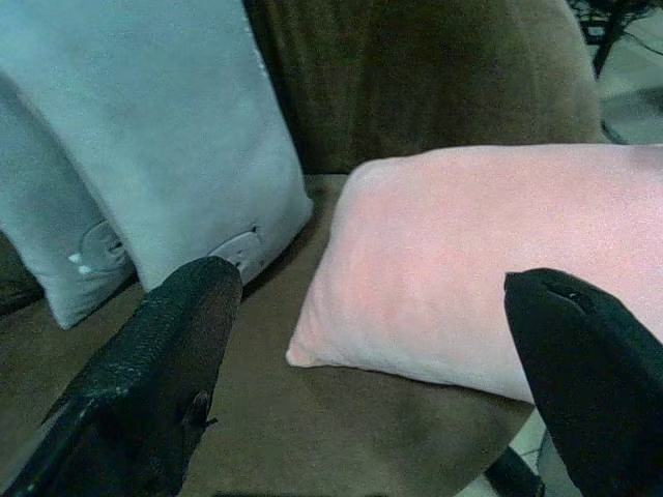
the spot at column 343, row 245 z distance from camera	44.8 cm
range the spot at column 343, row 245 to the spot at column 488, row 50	26.9 cm
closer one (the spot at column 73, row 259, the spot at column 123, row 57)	The spot at column 123, row 57
